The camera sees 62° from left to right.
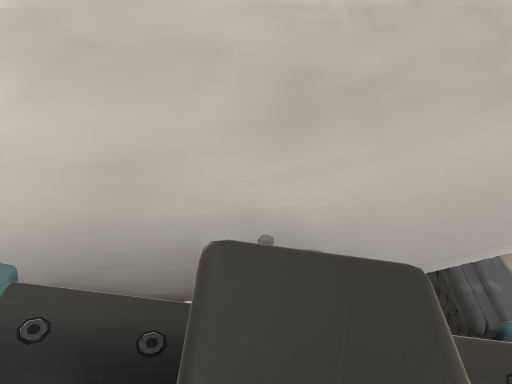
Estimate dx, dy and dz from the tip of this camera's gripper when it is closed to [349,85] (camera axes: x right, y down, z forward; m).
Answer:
(0.021, -0.016, -0.045)

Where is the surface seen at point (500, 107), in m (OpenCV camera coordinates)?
(0.047, -0.016, 0.082)

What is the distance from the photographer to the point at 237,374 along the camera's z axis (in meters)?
0.04

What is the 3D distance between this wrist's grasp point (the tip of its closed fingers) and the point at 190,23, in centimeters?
7.5

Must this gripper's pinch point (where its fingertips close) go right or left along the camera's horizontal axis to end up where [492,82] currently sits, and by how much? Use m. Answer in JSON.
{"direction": "right", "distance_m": 0.045}

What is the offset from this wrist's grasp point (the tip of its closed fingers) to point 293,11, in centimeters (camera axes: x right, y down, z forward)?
(1.2, -6.4, 2.3)

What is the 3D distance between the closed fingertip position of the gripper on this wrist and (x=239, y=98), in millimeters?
40

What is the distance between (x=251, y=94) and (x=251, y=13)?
8.6 centimetres

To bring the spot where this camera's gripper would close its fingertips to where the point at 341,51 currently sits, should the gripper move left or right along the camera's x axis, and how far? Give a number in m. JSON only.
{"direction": "right", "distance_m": 0.023}

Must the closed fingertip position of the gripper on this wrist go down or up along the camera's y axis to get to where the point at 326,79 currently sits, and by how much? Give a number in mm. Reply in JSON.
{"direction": "up", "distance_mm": 20}

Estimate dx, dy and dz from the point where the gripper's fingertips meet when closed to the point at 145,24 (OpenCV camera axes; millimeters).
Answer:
(-50, -59, 24)

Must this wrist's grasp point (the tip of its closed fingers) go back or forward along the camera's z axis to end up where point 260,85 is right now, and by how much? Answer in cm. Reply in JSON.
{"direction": "back", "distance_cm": 3.1}

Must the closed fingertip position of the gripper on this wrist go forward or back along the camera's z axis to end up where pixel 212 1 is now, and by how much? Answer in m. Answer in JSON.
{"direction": "forward", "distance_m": 0.059}

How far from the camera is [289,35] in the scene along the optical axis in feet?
0.52

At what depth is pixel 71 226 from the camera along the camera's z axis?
0.09 metres

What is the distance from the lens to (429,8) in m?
0.13

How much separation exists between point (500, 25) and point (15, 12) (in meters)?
0.16

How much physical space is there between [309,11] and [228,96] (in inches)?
2.94

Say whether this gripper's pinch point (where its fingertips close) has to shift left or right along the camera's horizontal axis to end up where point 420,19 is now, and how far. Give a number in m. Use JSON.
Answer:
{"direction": "right", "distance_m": 0.045}

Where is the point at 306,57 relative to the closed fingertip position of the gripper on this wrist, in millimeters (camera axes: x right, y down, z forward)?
(13, -31, -21)
